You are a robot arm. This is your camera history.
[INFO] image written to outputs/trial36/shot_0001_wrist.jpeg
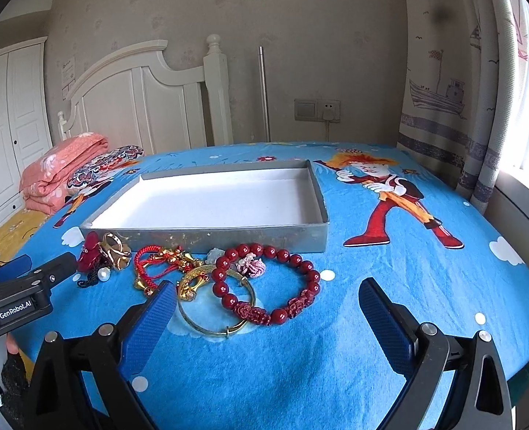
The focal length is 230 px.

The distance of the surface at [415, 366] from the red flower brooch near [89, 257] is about 27.2 cm.
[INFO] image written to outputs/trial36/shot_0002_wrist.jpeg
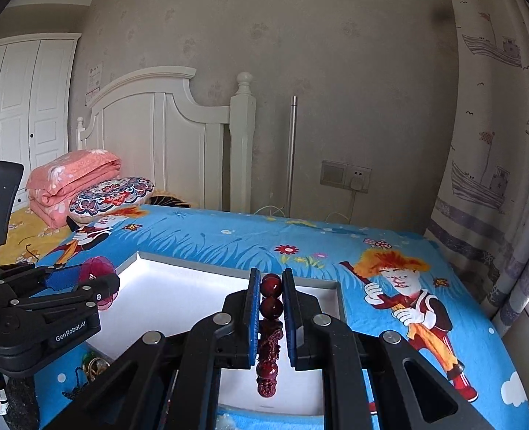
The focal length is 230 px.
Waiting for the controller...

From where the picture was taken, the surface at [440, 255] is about 38.2 cm away.
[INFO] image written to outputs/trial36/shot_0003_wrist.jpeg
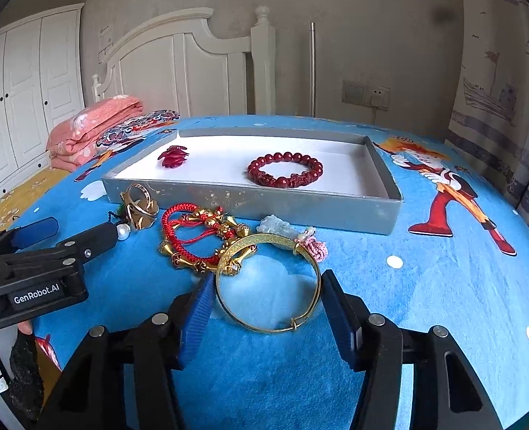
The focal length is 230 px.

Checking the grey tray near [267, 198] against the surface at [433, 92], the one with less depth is the grey tray near [267, 198].
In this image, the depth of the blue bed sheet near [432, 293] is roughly 11.1 cm.
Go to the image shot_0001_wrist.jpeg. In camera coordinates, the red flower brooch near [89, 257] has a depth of 18.4 cm.
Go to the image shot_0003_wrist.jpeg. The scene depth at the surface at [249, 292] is 12.7 cm.
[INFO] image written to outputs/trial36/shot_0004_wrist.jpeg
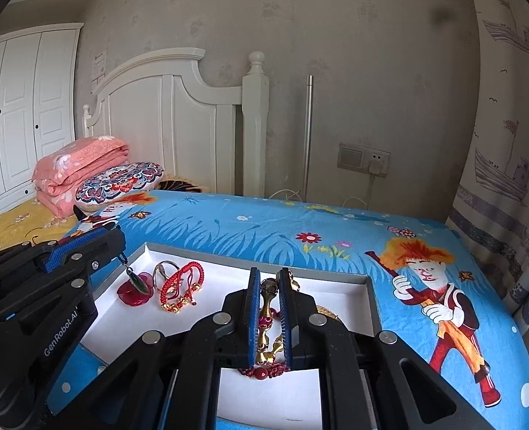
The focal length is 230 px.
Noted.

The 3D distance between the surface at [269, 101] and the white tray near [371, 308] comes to 75.1 cm.
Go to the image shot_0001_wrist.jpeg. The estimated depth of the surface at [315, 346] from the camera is 12.5 cm.
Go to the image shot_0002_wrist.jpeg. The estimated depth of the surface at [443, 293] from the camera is 26.8 cm.
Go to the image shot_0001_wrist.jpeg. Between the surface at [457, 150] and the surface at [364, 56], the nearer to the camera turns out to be the surface at [457, 150].
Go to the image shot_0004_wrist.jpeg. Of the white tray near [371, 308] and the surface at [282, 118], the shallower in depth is the white tray near [371, 308].
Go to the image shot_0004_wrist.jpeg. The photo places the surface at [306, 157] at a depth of 68.7 cm.
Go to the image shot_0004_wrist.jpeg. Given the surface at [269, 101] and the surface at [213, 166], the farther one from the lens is the surface at [213, 166].
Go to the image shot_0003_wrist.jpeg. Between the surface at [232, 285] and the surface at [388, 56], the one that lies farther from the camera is the surface at [388, 56].
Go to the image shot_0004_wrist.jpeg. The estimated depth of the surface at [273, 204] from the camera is 46.8 cm.
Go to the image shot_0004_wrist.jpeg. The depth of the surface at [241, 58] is 71.3 cm.
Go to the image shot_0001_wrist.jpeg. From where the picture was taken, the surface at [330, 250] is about 20.5 cm away.
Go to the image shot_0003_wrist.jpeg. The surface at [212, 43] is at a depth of 75.0 cm.
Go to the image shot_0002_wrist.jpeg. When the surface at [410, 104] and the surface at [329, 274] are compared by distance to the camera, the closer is the surface at [329, 274].
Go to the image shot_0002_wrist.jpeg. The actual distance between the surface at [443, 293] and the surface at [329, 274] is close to 20.7 cm.
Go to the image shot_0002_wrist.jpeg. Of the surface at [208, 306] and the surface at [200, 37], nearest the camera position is the surface at [208, 306].
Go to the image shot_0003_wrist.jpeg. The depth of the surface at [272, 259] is 14.8 cm.
